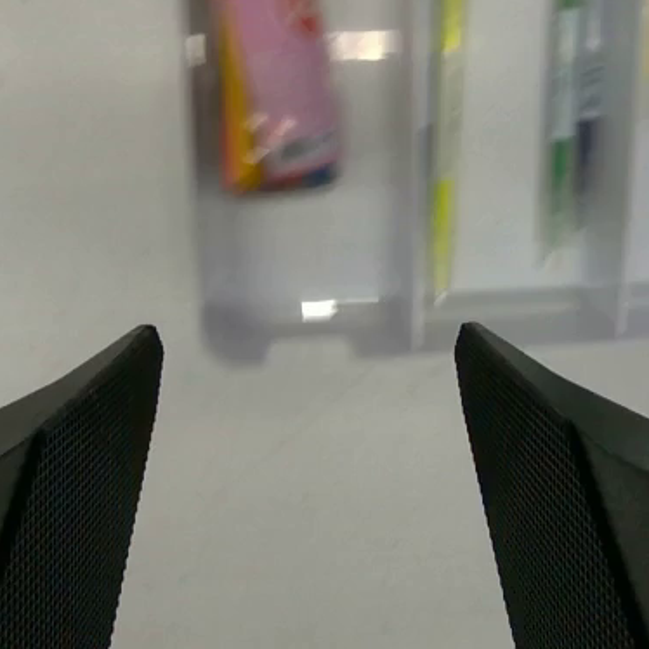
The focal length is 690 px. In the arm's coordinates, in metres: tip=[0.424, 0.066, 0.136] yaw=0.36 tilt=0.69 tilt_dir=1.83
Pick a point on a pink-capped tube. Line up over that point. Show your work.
Pink-capped tube: pixel (255, 7)
Going straight down, the gripper lands at: (285, 230)
Gap right in the image: about -0.010 m
Gap up in the image: about 0.078 m
Image right, in the arm's axes = (cos(yaw), sin(yaw)) = (cos(0.36), sin(0.36)) = (0.936, 0.352)
Image up, in the arm's axes = (-sin(yaw), cos(yaw)) = (-0.352, 0.936)
Move = gap right * image right + gap up * image up = -0.010 * (0.936, 0.352) + 0.078 * (-0.352, 0.936) = (-0.037, 0.069) m
Goal = tip + move = (0.424, 0.066) + (-0.037, 0.069) = (0.387, 0.135) m
Length of the move = sqrt((-0.037)^2 + 0.069^2) = 0.078 m
Lined up before the move (within 0.02 m)? 0.078 >= 0.02, so no
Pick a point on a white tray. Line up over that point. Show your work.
White tray: pixel (615, 311)
Going straight down, the gripper lands at: (285, 230)
Gap right in the image: about 0.141 m
Gap up in the image: about -0.038 m
Image right, in the arm's axes = (cos(yaw), sin(yaw)) = (cos(0.36), sin(0.36)) = (0.936, 0.352)
Image up, in the arm's axes = (-sin(yaw), cos(yaw)) = (-0.352, 0.936)
Move = gap right * image right + gap up * image up = 0.141 * (0.936, 0.352) + (-0.038) * (-0.352, 0.936) = (0.145, 0.014) m
Goal = tip + move = (0.424, 0.066) + (0.145, 0.014) = (0.569, 0.080) m
Length of the move = sqrt(0.145^2 + 0.014^2) = 0.146 m
Lined up before the move (within 0.02 m)? 0.146 >= 0.02, so no
